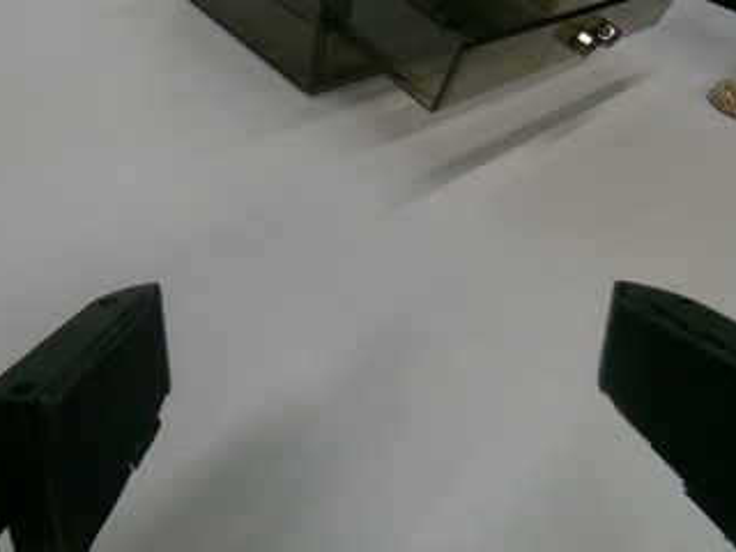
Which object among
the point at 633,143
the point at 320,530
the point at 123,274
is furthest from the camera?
the point at 633,143

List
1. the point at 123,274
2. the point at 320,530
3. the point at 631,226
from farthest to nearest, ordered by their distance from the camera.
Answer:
the point at 631,226 → the point at 123,274 → the point at 320,530

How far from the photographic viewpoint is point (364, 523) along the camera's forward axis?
0.130 meters

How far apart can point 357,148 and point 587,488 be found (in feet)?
0.543

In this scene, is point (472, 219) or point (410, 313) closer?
point (410, 313)

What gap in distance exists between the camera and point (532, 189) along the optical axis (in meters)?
0.244

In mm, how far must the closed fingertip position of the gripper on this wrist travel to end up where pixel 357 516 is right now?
58

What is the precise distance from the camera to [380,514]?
0.132 m

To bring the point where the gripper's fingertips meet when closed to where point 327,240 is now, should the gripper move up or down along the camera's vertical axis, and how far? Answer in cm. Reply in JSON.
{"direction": "up", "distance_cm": 2.1}

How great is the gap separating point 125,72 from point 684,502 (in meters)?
0.284

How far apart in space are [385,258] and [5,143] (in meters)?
0.159

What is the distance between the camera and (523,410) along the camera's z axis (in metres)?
0.163

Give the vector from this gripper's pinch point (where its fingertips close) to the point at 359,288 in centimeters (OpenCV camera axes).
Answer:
(-0.4, -0.3, 6.7)

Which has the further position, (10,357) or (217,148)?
(217,148)

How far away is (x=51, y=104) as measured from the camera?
8.27 inches

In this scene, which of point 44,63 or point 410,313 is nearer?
point 410,313

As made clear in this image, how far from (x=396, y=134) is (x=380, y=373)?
0.451ft

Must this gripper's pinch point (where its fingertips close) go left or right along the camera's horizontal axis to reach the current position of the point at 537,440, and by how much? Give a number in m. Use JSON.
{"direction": "right", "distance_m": 0.051}

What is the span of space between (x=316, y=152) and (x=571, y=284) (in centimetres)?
12.3

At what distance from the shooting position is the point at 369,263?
19.0cm

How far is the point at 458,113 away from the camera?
278mm

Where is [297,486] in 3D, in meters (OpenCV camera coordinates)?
(-0.019, 0.056, 0.132)

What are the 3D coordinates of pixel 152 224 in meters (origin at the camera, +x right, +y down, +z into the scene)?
(-0.080, -0.019, 0.179)

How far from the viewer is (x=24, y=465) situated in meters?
0.060

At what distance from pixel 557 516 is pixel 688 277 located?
0.136 meters

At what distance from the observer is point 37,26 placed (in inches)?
9.78

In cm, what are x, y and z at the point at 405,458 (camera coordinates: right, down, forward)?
(1.1, 5.2, 14.4)
